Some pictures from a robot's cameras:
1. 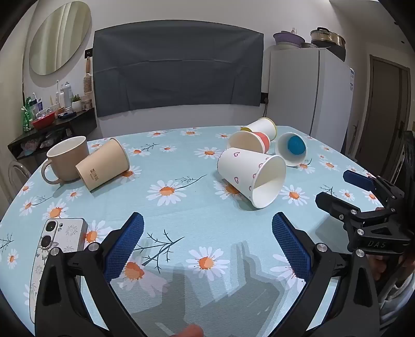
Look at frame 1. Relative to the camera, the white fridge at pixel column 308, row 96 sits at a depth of 29in.
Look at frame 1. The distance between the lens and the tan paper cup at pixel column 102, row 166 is 9in.
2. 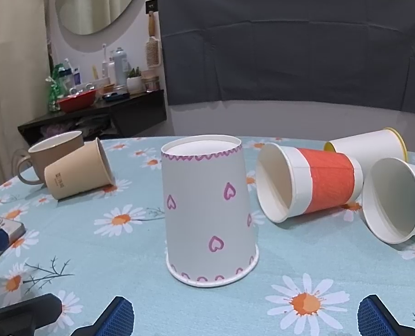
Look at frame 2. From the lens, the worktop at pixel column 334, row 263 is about 7in away.
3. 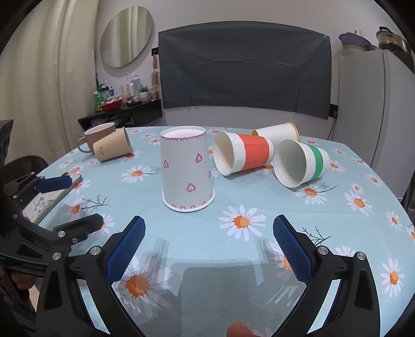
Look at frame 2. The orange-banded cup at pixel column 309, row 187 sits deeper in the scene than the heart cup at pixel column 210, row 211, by 2in.
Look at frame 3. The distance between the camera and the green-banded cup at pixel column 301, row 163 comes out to 10in.
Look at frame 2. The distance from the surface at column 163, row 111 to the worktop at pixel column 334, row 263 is 42in.
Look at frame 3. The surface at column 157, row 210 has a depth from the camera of 8in.
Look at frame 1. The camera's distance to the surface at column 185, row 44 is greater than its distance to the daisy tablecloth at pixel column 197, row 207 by 21in.
